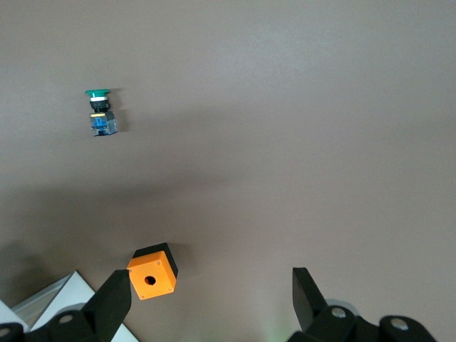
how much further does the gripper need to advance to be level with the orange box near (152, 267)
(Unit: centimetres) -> 34.7 cm
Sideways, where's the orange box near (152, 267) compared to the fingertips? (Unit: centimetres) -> 13.3 cm left
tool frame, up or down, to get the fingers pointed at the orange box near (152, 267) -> down
